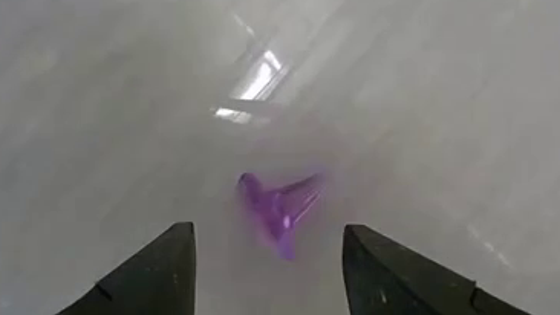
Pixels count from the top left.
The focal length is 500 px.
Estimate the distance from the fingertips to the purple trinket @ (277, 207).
18mm
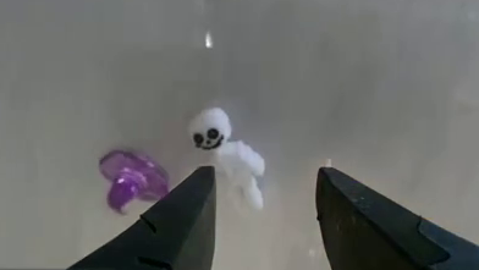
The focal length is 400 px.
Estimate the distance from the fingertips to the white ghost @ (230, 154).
27mm
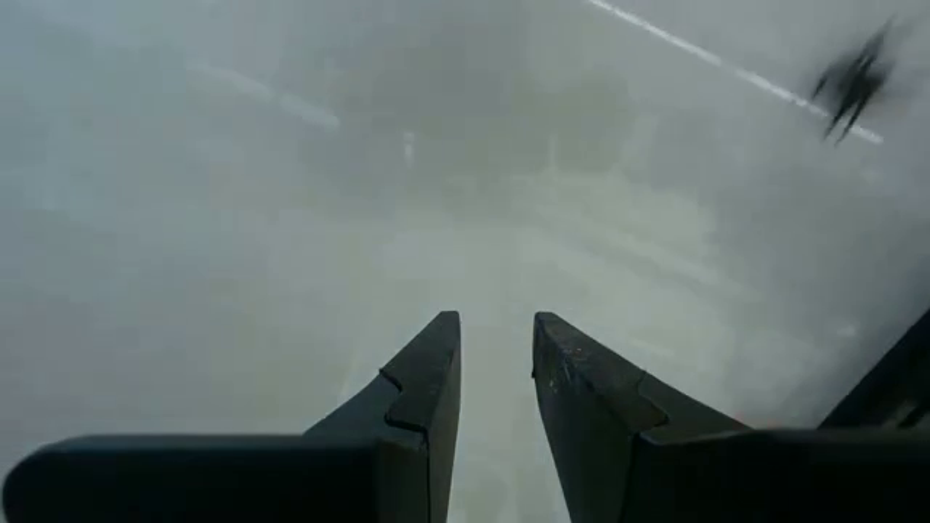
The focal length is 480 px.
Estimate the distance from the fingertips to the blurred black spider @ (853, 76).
154mm
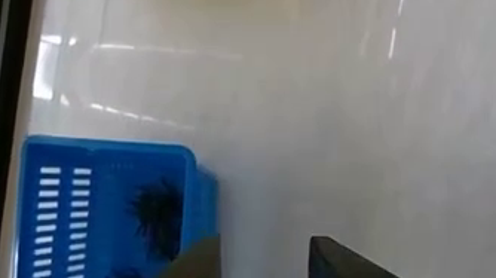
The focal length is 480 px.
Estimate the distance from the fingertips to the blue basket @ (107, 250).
225mm
